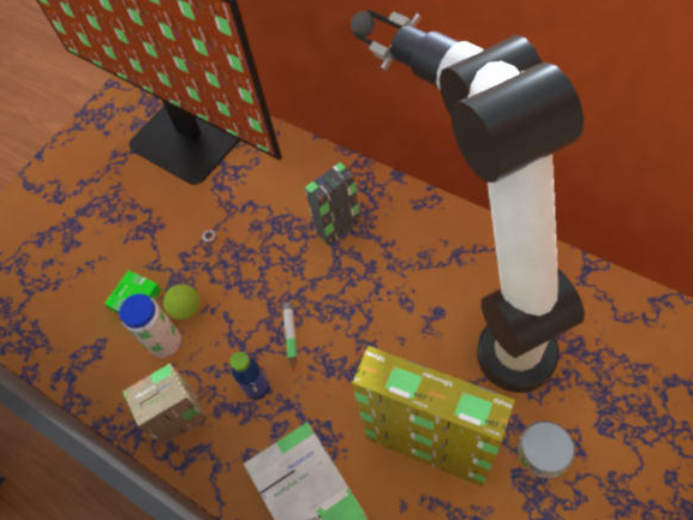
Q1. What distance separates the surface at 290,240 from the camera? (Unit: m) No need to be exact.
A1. The depth is 1.4 m.

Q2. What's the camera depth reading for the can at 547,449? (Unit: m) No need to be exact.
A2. Estimated at 1.1 m.

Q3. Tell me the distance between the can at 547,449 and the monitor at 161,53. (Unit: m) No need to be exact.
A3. Around 0.9 m.

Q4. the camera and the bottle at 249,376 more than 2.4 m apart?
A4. no

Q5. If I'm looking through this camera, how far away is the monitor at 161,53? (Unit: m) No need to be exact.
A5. 1.2 m, roughly.

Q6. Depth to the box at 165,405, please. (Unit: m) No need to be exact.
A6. Approximately 1.1 m.

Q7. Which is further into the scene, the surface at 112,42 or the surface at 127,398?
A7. The surface at 112,42, I'd say.

